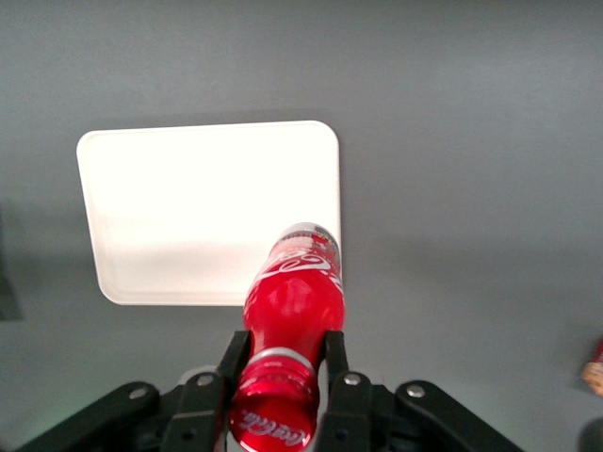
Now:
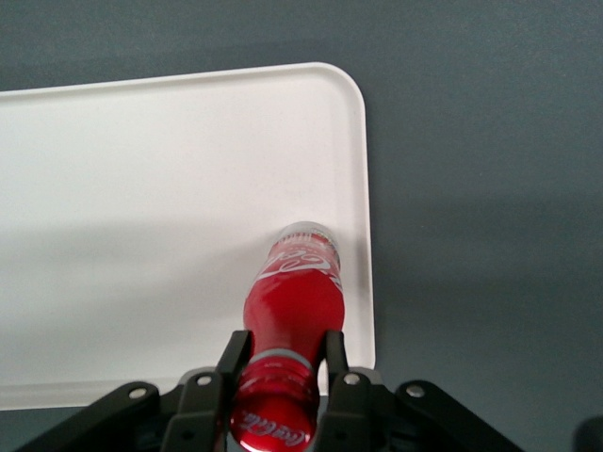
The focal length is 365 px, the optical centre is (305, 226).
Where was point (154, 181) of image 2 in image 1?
[220, 179]
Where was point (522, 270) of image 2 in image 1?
[420, 239]
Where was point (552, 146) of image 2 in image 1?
[434, 170]
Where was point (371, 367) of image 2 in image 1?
hidden
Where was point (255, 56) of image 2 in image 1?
[278, 117]
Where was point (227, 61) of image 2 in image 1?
[263, 119]
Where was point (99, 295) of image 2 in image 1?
[184, 240]
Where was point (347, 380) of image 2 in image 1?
on the gripper
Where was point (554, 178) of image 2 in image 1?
[436, 188]
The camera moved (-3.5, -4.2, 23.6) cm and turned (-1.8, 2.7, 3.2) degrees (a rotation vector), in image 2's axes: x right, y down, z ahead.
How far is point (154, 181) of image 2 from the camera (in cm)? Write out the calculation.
Match in image 1: (220, 179)
Lens distortion: small
Without the rotation = (220, 179) rotated by (1.8, -2.7, -3.2) degrees = (198, 172)
Parallax in x = 198 - 154 = 44 px
Pixels from centre = 198 - 305 = -107 px
Depth = (focal length × move right - pixels from centre × move ahead) / parallax = (365 × (-3.5) - (-107) × 23.6) / 44 = (-1277.5 - (-2525.2)) / 44 = 1247.7 / 44 = 28.4 cm
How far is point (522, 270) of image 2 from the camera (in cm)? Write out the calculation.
Match in image 1: (420, 239)
Lens distortion: small
Without the rotation = (420, 239) rotated by (1.8, -2.7, -3.2) degrees = (402, 222)
Parallax in x = 402 - 522 = -120 px
Pixels from centre = 402 - 305 = 97 px
Depth = (focal length × move right - pixels from centre × move ahead) / parallax = (365 × (-3.5) - 97 × 23.6) / (-120) = (-1277.5 - 2289.2) / (-120) = -3566.7 / (-120) = 29.7 cm
